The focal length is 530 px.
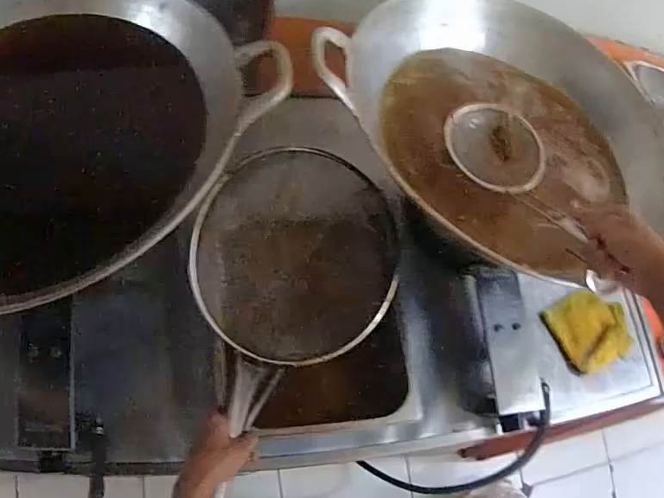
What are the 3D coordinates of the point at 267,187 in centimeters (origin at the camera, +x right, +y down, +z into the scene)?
(-9.2, -8.7, 75.6)

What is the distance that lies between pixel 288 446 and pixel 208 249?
0.926 ft

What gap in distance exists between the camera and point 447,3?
79.2 cm

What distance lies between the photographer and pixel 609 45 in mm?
1140

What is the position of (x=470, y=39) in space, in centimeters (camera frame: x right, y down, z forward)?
(23.4, -35.2, 82.6)

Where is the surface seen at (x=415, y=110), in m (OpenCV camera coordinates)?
(0.123, -0.203, 0.758)

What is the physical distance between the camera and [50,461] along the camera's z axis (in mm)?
593

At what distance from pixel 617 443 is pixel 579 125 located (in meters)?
1.372

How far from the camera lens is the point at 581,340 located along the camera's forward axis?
84.6cm

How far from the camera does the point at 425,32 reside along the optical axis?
0.797 meters

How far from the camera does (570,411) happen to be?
2.712 ft

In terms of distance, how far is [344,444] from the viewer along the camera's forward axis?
2.264 feet

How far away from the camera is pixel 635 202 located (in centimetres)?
71.9

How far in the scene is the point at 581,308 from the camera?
890 millimetres
